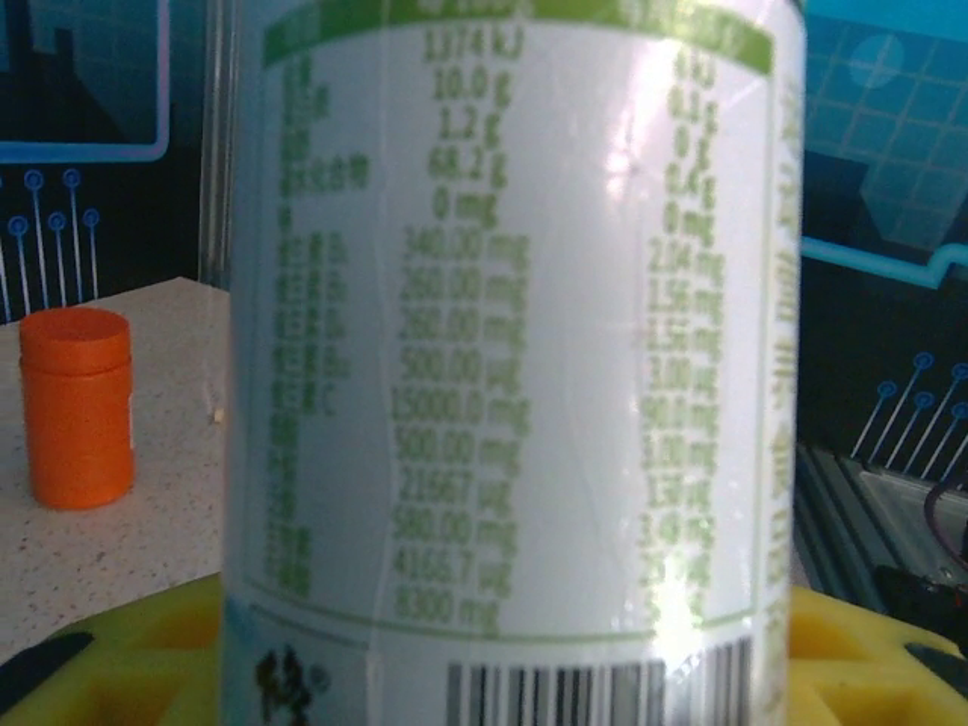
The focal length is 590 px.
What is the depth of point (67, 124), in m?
0.527
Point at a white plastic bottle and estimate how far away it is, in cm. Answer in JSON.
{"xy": [516, 223], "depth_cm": 4.4}
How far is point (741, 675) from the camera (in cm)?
4.7
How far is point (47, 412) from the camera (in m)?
0.314
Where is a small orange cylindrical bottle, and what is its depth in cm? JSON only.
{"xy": [76, 348], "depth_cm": 30.4}
